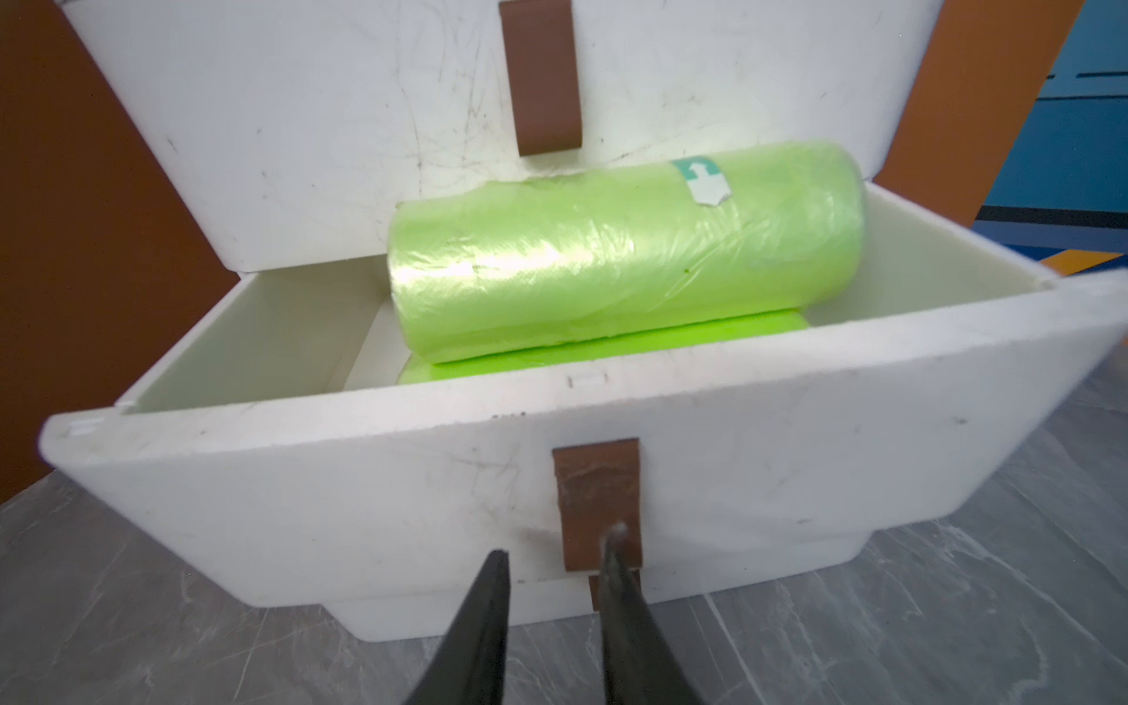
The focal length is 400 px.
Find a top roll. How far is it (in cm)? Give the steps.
Position in the image: (534, 262)
Edge pixels: (391, 283), (863, 212)
Size in pixels = sqrt((863 - 391)^2 + (283 - 212)^2) = 477 px
Physical size: about 13.1 cm
Depth = focal length * physical size / size in pixels = 400 * 13.1 / 477 = 11.0 cm
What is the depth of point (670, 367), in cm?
9.3
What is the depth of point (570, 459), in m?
0.10
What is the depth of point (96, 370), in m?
0.35
